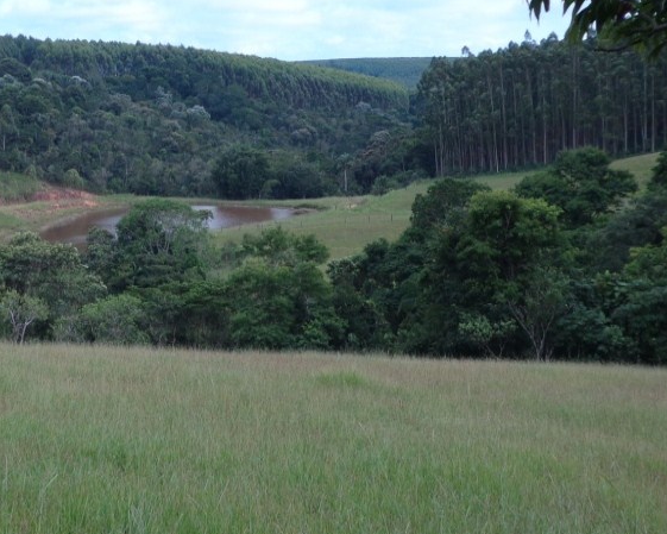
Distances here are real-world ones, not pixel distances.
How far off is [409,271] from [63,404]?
22197mm

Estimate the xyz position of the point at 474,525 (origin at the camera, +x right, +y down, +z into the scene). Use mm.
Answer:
(689, 1317, 4754)

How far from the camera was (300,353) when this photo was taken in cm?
1615

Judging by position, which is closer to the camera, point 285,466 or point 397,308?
point 285,466

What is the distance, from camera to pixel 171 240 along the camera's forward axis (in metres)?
36.3

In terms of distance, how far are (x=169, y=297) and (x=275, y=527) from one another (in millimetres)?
25394

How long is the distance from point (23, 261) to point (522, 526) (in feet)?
85.7

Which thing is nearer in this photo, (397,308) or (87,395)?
(87,395)

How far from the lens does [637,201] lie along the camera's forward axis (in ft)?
106

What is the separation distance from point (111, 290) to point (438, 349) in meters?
13.8

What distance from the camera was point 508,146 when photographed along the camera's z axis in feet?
231

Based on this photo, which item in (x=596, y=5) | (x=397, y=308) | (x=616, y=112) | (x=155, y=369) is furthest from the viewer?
(x=616, y=112)

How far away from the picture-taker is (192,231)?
37.0 meters

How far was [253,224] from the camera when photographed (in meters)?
58.9

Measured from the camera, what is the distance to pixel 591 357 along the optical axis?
2413 centimetres

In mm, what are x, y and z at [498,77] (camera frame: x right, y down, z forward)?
(12473, -14871, 69929)

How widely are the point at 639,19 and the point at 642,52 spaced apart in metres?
0.62

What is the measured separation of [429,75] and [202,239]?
41.7 meters

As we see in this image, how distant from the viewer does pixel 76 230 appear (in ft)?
183

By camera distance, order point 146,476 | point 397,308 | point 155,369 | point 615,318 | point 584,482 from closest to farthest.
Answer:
point 146,476
point 584,482
point 155,369
point 615,318
point 397,308

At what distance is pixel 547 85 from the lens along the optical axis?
2638 inches

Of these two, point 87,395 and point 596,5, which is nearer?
point 596,5

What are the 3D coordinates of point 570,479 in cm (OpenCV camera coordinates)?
(160, 147, 658)
